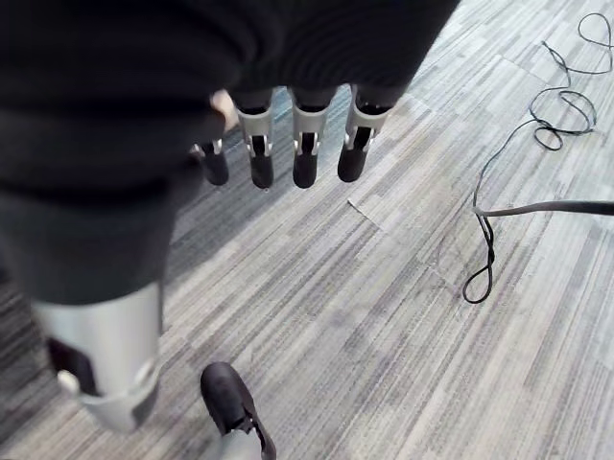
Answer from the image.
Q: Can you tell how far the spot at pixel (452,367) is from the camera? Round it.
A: Around 62 centimetres.
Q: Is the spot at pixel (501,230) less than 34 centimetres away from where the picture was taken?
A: No.
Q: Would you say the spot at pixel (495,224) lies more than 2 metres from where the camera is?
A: No.
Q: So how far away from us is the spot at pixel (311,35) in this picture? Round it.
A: It's about 7 centimetres away.
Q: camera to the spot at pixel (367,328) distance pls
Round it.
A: Approximately 63 centimetres.
